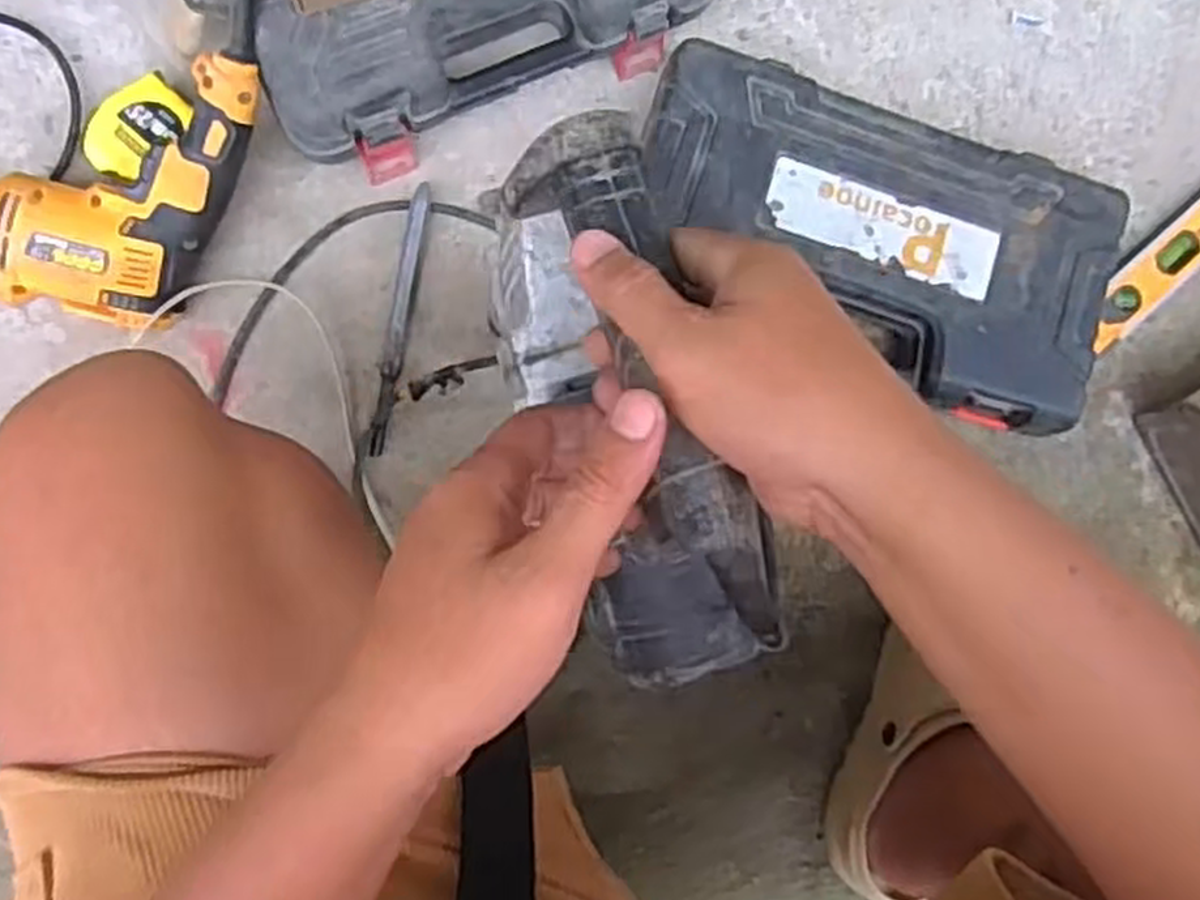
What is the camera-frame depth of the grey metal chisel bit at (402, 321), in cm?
73.3
